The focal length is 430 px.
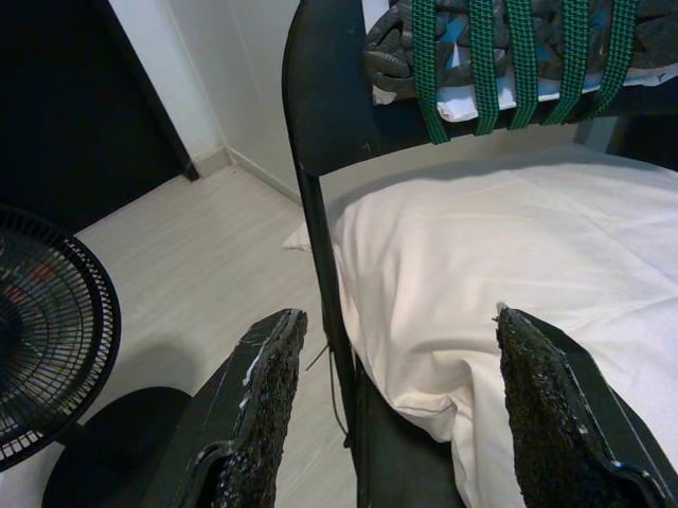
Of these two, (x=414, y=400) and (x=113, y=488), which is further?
(x=113, y=488)

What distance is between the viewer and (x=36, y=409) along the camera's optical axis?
59.3 centimetres

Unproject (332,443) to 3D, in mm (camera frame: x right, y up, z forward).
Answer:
(-28, -357, 822)

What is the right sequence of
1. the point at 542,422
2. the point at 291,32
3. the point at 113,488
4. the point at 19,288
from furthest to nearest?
the point at 113,488
the point at 19,288
the point at 291,32
the point at 542,422

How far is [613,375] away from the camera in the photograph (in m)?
0.22

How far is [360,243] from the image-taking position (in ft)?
1.32

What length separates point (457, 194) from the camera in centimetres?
38.4

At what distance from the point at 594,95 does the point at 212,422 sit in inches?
14.68

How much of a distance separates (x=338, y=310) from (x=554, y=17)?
308mm

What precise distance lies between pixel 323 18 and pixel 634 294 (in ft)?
0.98

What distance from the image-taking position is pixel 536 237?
1.014 ft

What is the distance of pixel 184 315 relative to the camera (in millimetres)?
1071

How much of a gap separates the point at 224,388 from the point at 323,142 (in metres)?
0.33

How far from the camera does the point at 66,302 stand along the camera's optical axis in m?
0.61

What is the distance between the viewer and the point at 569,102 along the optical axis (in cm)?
33.4

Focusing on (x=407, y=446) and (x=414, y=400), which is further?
(x=407, y=446)

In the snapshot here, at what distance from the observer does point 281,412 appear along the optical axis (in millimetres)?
94

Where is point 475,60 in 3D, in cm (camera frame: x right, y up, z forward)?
(9.4, 14.3, 31.2)

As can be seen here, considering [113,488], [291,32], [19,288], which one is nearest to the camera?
[291,32]

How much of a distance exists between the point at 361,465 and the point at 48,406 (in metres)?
0.47

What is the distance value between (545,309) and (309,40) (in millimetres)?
274

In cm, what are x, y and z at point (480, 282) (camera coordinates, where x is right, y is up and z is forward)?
(9.1, -1.7, 29.2)

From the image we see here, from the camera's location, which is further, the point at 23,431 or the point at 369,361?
the point at 23,431
